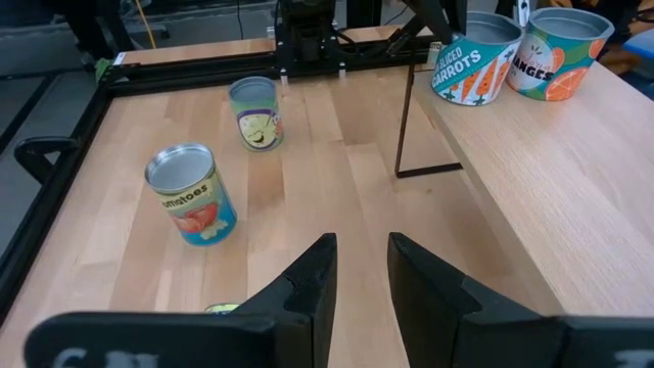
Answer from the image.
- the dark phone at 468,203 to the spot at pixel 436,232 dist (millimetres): can't see any dark phone
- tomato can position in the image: 195,194
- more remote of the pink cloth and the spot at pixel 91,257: pink cloth not visible
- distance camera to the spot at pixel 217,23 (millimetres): 2794
